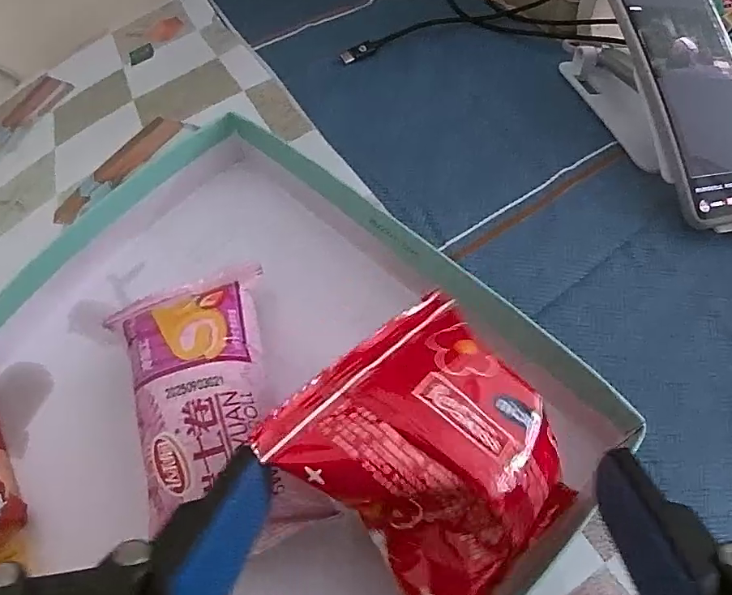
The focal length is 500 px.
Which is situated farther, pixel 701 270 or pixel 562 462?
pixel 701 270

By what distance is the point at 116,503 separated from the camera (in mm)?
165

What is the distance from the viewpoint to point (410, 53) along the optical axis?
0.297m

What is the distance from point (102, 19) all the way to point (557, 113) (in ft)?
1.355

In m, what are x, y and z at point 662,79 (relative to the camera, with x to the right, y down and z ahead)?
(0.142, -0.110, 0.197)

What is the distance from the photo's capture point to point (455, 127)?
25.5cm

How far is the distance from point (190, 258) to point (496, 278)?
13.8 cm

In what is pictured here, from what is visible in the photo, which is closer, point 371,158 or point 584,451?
point 584,451

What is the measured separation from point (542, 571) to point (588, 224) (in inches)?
6.25

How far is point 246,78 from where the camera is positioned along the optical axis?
0.295 m

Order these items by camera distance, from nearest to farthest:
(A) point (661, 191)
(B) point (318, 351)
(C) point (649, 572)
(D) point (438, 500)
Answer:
1. (C) point (649, 572)
2. (D) point (438, 500)
3. (B) point (318, 351)
4. (A) point (661, 191)

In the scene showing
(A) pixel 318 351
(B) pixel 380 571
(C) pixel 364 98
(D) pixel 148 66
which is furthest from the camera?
(D) pixel 148 66

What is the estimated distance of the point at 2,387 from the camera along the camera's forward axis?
0.196 meters

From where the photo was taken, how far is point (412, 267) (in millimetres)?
192

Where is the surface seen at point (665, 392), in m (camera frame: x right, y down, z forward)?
(0.118, 0.038, 0.170)

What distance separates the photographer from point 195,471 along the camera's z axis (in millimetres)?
133

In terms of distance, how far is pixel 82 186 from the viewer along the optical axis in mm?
263

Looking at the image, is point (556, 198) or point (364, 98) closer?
point (556, 198)

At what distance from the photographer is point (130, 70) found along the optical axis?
32.8cm

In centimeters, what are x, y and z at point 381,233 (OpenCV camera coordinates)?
(0.6, -2.5, 19.5)

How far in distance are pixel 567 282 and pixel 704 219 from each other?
3.13 inches

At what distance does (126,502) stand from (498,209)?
0.204 m

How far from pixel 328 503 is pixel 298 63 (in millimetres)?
270
